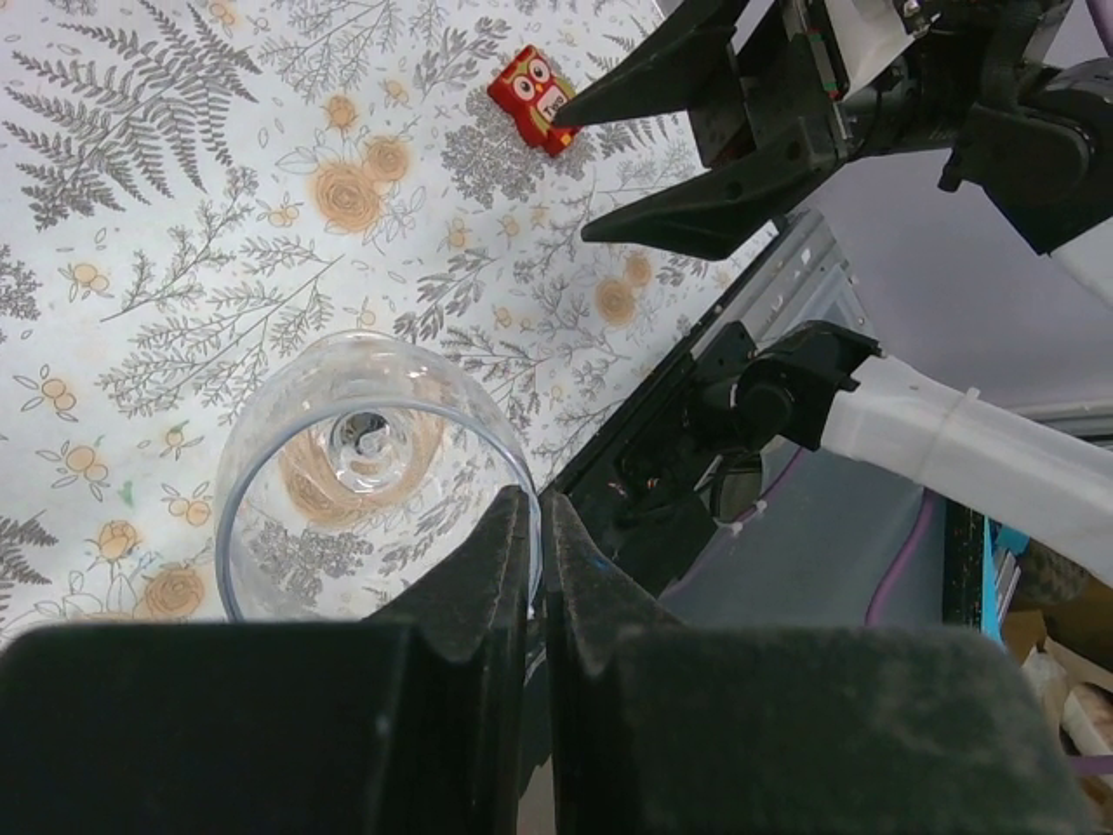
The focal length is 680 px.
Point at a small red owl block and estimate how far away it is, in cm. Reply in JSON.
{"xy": [527, 87], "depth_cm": 49.5}
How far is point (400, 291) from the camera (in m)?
0.443
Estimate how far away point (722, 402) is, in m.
0.532
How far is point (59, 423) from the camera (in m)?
0.332
